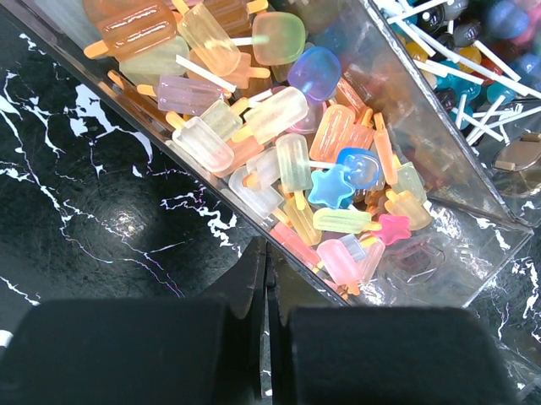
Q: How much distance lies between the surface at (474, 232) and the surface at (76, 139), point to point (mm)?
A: 191mm
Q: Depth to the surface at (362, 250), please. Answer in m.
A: 0.17m
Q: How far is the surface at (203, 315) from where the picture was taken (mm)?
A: 33mm
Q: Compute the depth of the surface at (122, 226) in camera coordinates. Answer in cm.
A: 16cm
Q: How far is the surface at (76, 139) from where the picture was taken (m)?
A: 0.14m
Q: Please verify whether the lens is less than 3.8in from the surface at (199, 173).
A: no
